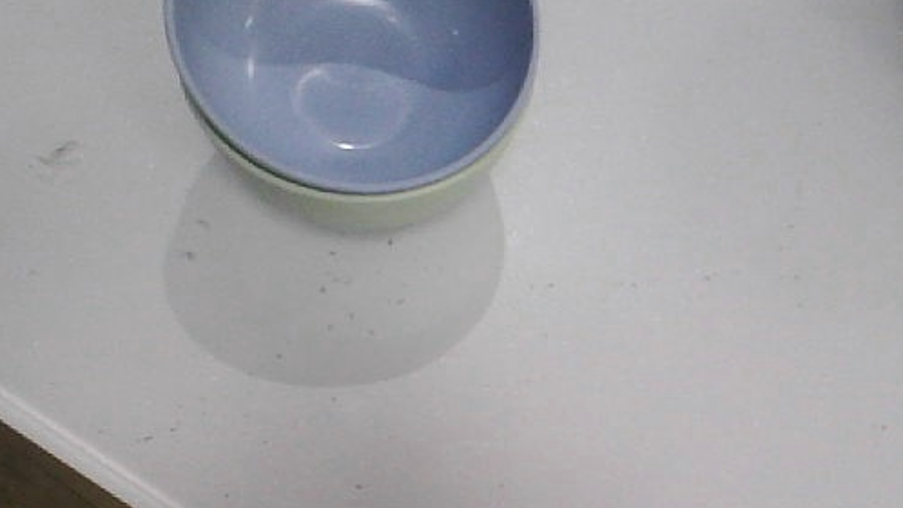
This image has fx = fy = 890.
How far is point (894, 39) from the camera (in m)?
0.444
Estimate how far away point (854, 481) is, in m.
0.352
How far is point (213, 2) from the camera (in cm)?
33.8
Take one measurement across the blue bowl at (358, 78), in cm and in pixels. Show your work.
True span: about 12.6 cm
Edge pixels: (182, 78), (530, 78)
Span in the image = 530 - 182 = 348 px
